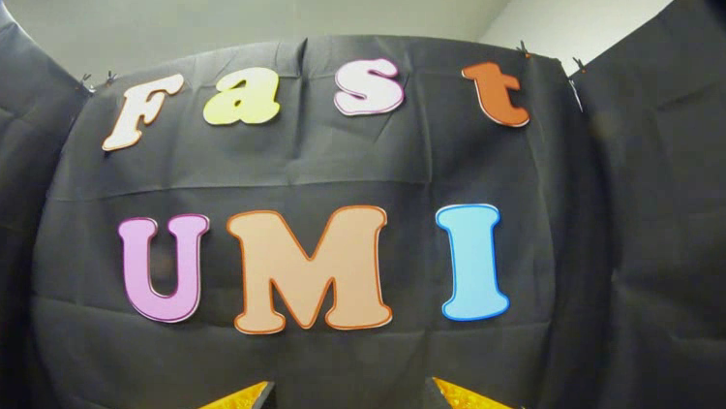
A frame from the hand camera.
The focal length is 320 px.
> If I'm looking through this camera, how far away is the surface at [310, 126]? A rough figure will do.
Roughly 30 in.
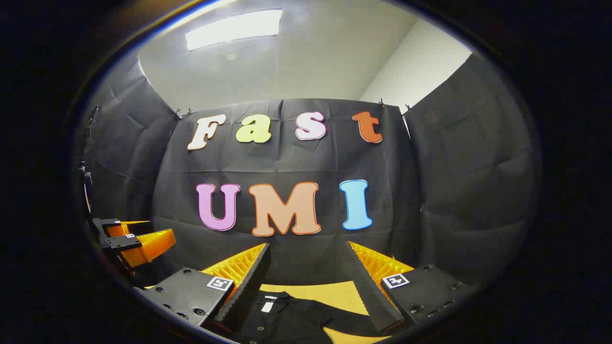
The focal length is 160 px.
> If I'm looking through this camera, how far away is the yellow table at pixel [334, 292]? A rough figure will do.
Roughly 22 in.
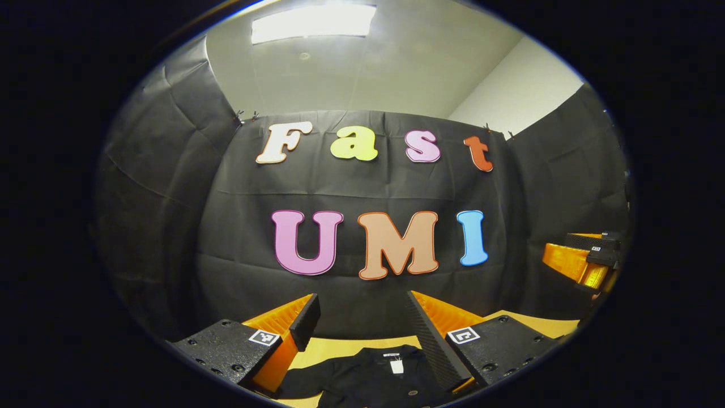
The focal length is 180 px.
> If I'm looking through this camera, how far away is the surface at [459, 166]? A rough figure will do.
Roughly 32 in.
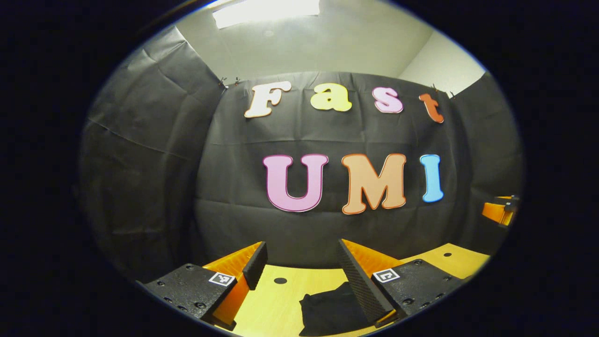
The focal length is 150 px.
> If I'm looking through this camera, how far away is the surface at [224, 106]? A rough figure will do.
Roughly 35 in.
